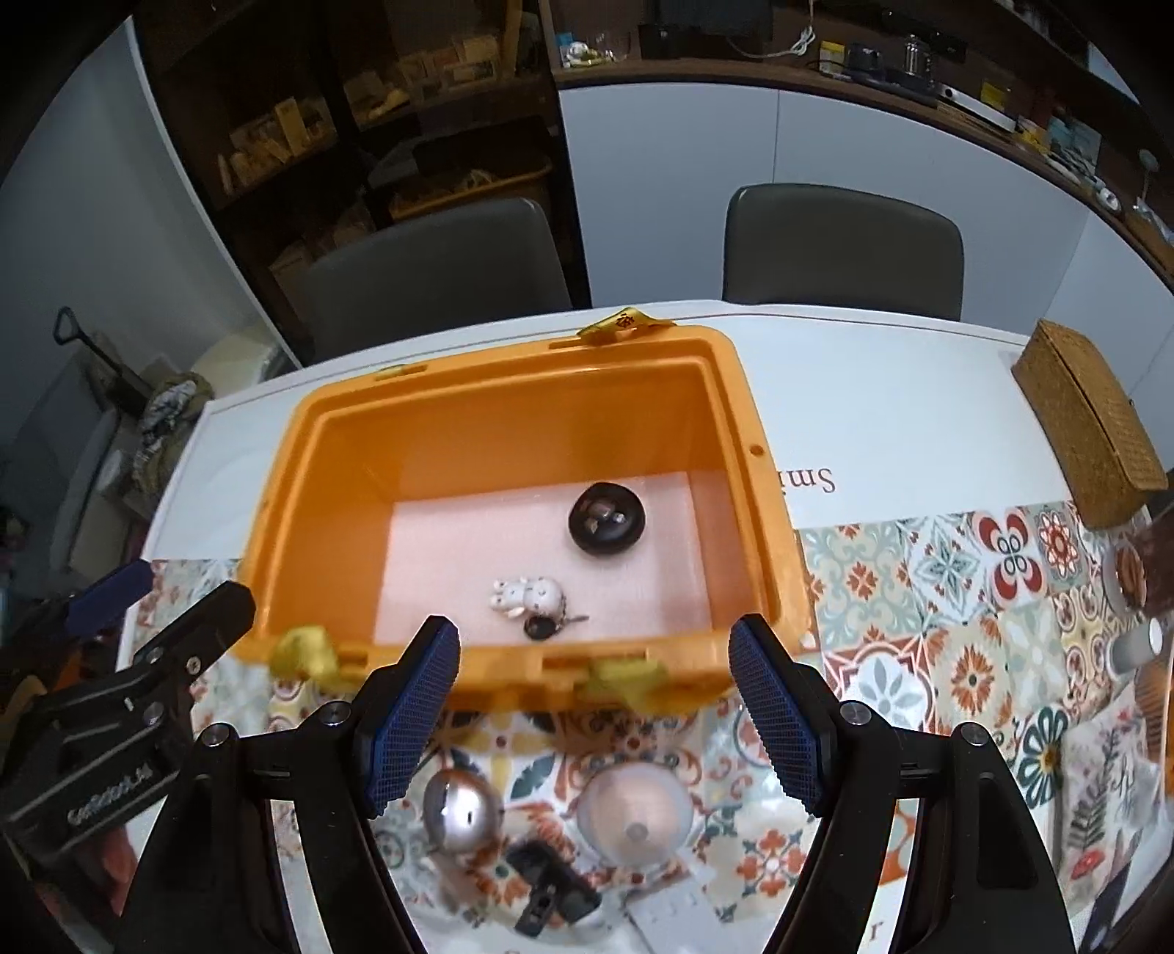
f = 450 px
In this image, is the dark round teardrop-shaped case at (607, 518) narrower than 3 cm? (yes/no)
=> no
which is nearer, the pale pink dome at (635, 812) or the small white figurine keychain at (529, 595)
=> pale pink dome
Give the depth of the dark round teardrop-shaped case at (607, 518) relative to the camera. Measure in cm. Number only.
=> 31.5
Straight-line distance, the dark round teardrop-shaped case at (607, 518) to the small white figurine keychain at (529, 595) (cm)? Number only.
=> 7.6
